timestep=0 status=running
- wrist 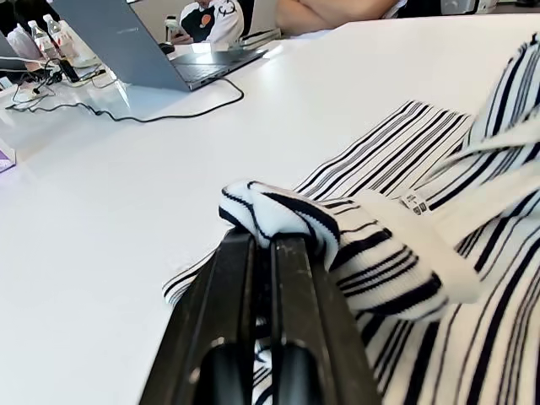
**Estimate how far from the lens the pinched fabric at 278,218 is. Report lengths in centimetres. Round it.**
The pinched fabric at 278,218 sits about 7 centimetres away.

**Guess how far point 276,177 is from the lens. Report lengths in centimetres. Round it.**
The depth is 26 centimetres.

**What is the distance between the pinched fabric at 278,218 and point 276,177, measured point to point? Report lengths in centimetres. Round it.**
The distance is about 19 centimetres.

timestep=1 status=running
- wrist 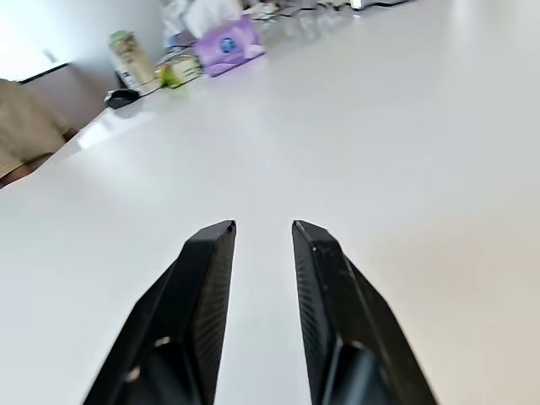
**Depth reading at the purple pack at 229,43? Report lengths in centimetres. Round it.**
Close to 49 centimetres.

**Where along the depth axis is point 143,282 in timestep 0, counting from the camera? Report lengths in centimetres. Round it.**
I'd say 21 centimetres.

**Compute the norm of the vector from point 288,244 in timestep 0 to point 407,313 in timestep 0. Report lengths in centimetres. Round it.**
About 5 centimetres, straight-line.

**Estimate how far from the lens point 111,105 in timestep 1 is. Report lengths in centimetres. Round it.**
Somewhere near 74 centimetres.

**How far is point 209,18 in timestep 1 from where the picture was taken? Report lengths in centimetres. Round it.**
It's 49 centimetres away.

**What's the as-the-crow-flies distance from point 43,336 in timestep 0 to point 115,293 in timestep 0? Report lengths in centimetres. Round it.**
It's about 6 centimetres.

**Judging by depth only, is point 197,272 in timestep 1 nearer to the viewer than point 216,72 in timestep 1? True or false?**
true

